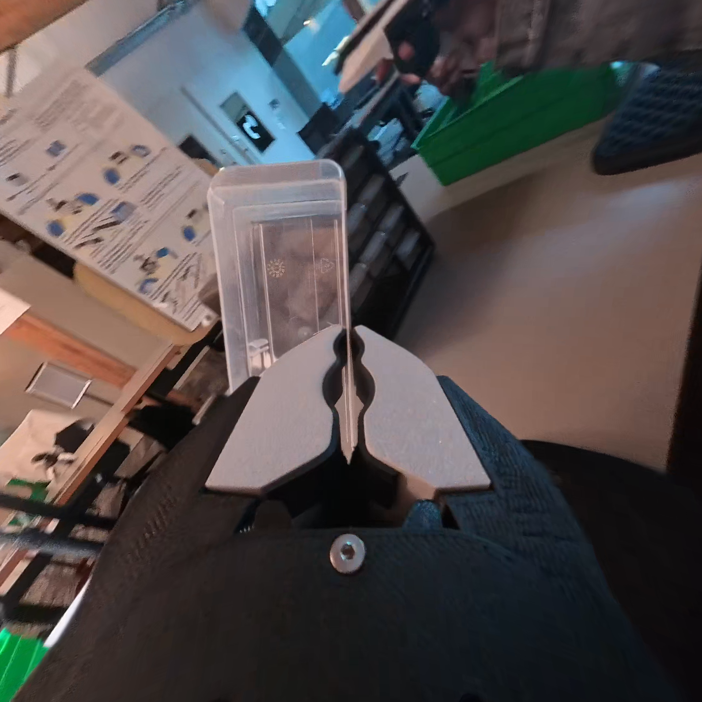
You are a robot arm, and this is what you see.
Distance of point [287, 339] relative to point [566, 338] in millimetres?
241
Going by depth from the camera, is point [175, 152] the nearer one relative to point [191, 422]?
yes
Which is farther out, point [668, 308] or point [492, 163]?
point [492, 163]
